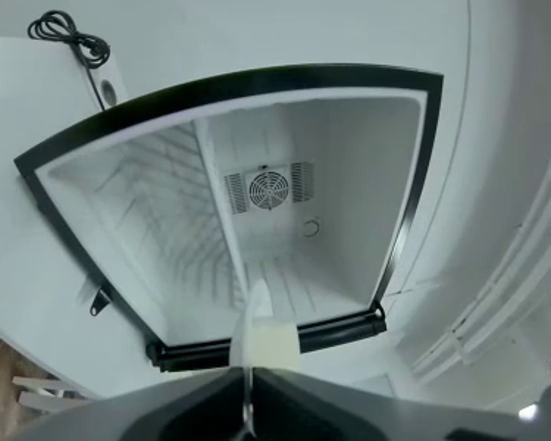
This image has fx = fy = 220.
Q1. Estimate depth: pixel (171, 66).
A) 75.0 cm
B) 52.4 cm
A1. B) 52.4 cm

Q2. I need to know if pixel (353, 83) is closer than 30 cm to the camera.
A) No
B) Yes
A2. B) Yes

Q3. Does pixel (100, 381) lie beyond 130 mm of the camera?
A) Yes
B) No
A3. A) Yes

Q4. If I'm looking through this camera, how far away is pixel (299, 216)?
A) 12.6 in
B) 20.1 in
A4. B) 20.1 in

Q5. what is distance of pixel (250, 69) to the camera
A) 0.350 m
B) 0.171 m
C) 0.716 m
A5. B) 0.171 m

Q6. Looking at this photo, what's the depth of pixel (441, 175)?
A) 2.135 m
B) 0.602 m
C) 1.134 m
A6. C) 1.134 m

